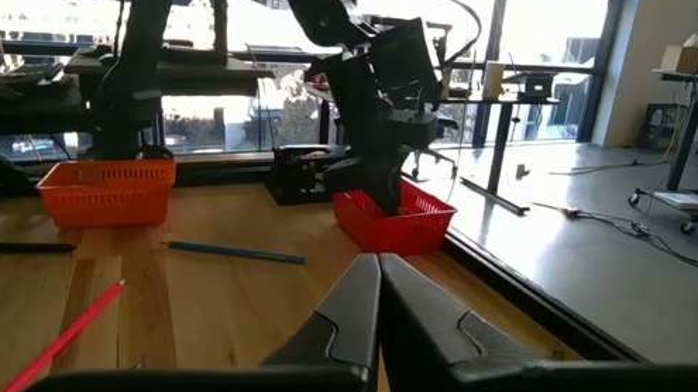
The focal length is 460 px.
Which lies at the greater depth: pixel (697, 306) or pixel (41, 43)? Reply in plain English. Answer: The more distant is pixel (41, 43).
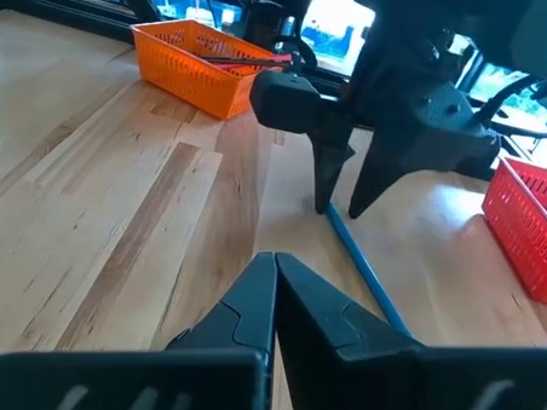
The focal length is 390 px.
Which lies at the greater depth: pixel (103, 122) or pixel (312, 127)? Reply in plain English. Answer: The more distant is pixel (103, 122).
